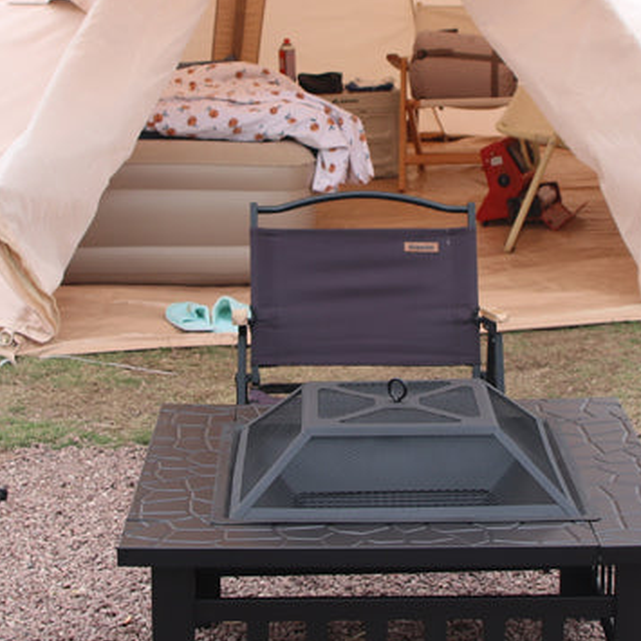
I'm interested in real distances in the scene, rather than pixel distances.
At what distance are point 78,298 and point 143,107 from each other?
85 centimetres

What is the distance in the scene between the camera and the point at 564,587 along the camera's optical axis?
2900 mm

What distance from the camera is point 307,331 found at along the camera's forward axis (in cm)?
332

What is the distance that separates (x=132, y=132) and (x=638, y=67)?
1.63 meters

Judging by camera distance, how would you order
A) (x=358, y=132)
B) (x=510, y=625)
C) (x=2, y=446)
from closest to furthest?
(x=510, y=625)
(x=2, y=446)
(x=358, y=132)

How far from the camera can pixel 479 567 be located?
2383mm

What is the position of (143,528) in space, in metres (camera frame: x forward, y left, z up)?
(2.46, 0.29, -0.34)

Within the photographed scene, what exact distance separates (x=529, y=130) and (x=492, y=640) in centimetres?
346

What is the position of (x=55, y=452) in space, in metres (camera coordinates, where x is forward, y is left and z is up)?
(4.00, 0.71, -0.35)

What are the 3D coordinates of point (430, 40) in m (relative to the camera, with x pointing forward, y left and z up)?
(7.11, -0.54, 1.38)

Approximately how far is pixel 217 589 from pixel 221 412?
13.6 inches

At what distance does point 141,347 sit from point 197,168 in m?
0.81

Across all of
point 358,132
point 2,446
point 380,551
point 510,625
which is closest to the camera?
point 380,551

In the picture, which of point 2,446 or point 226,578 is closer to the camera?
point 226,578

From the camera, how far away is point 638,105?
4.64 meters

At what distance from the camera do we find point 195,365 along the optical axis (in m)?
4.60

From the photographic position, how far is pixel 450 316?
3.30 metres

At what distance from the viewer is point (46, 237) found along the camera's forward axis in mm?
4601

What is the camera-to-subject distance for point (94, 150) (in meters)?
4.58

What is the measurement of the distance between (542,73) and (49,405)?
189cm

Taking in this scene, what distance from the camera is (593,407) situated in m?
2.99

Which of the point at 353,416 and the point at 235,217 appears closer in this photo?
the point at 353,416

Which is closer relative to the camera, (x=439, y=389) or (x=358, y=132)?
(x=439, y=389)
